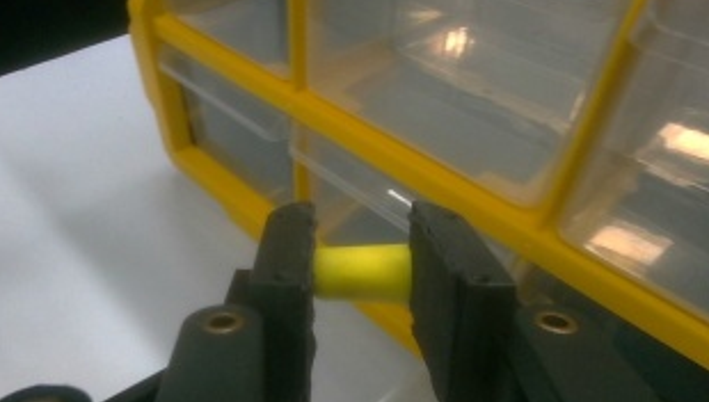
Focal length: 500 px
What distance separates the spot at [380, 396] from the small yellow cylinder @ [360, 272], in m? ~0.183m
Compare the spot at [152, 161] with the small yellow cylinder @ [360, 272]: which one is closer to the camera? The small yellow cylinder @ [360, 272]
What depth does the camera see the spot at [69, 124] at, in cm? ~39.6cm
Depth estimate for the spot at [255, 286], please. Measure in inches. ~2.9in
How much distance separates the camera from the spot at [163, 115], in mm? ~326mm
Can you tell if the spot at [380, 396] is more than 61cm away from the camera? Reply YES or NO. NO
